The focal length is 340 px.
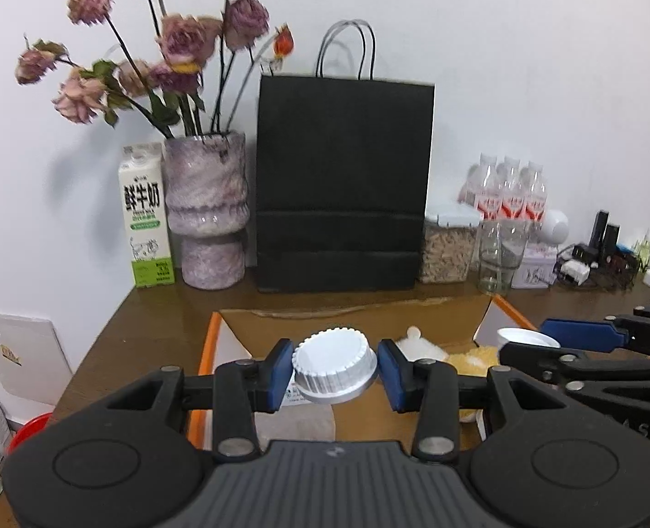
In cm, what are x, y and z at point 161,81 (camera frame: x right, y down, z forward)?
(-19.0, -21.0, 32.1)

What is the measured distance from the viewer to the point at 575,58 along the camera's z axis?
504mm

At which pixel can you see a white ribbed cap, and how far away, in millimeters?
[329,360], 138 millimeters

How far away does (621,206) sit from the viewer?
662mm

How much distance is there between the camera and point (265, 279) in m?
0.525

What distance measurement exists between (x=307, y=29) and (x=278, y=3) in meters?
0.074

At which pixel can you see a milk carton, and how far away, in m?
(145,218), 0.489 m

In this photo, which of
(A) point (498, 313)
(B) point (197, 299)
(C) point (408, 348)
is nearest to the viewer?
(C) point (408, 348)

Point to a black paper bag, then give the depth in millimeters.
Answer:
(340,186), 486 millimeters

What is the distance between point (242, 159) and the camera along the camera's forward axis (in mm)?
484

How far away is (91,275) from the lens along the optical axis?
61.9 cm

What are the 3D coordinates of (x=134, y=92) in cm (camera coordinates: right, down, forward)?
(-28.3, -25.2, 40.3)

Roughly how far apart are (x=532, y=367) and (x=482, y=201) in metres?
0.492

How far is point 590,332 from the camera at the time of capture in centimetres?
15.3

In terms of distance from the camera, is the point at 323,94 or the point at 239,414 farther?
the point at 323,94

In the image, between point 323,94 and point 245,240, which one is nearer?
point 323,94

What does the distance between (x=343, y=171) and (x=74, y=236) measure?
572 mm

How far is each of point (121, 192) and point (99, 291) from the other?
0.993 ft

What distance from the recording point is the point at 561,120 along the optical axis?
56.6 centimetres

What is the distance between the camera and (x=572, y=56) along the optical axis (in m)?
0.502
